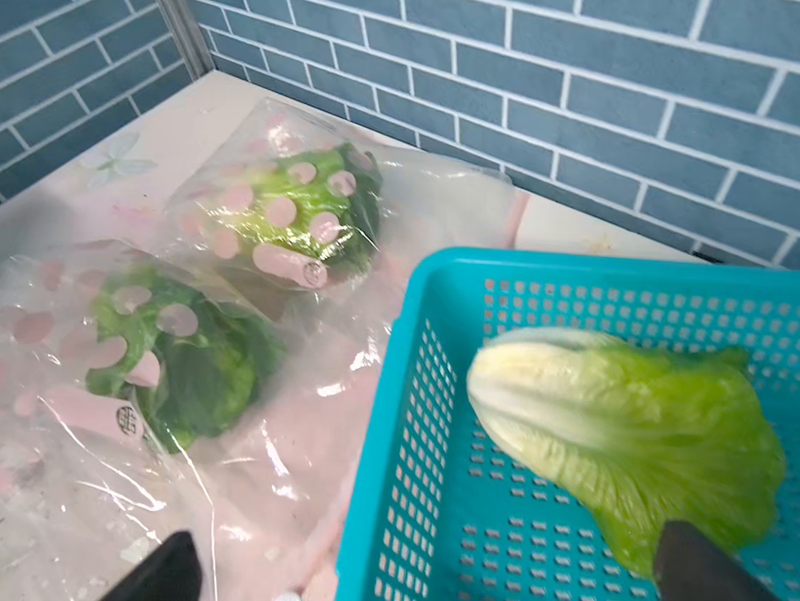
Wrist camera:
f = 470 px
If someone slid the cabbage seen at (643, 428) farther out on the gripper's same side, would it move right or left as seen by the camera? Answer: right
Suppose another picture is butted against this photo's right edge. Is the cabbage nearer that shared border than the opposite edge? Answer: yes
